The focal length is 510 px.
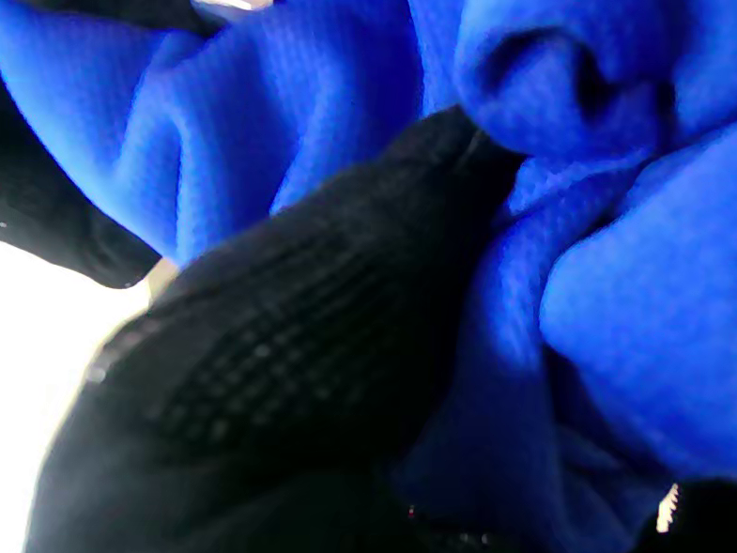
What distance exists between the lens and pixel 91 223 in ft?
0.450

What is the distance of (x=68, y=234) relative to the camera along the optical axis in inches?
5.38

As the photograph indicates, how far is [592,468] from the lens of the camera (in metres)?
0.067

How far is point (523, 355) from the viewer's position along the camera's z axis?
0.208ft

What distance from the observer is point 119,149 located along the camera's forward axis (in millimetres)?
103

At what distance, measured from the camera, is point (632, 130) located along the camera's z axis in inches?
2.52
